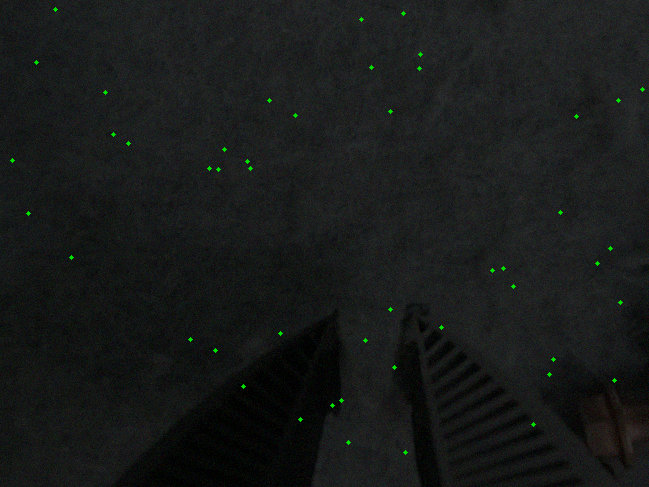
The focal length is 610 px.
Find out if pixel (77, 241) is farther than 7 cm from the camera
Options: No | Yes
Yes
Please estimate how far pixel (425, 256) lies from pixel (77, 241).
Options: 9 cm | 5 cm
9 cm
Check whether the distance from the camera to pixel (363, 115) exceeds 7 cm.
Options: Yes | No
Yes
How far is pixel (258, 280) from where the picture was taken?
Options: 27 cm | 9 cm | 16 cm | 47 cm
16 cm
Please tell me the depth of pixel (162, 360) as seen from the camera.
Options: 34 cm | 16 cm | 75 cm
16 cm
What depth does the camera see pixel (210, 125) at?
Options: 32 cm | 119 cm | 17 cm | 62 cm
17 cm
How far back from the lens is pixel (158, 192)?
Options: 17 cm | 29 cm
17 cm
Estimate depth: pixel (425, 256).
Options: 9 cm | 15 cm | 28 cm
15 cm
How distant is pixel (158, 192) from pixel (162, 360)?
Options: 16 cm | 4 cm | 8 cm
4 cm
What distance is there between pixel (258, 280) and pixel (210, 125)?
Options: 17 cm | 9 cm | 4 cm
4 cm
